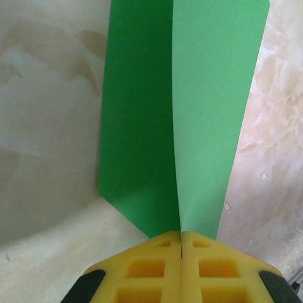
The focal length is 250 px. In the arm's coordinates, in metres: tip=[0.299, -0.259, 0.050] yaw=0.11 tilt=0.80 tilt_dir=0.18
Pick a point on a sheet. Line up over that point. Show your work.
Sheet: pixel (140, 126)
Spot straight below the gripper: (126, 205)
Gap right in the image ≈ -0.006 m, ignoring height (the point only appears right of the landing spot because of the viewpoint)
Gap up in the image ≈ 0.045 m
Image right, in the arm's axes = (cos(yaw), sin(yaw)) = (cos(0.11), sin(0.11)) = (0.994, 0.110)
Image up, in the arm's axes = (-sin(yaw), cos(yaw)) = (-0.110, 0.994)
Move = gap right × image right + gap up × image up = -0.006 × (0.994, 0.110) + 0.045 × (-0.110, 0.994) = (-0.011, 0.044) m
Goal = tip + move = (0.299, -0.259) + (-0.011, 0.044) = (0.288, -0.215) m
Distance to move = √((-0.011)² + 0.044²) = 0.045 m
Lined up to begin with (within 0.02 m)? 0.045 ≥ 0.02, so no
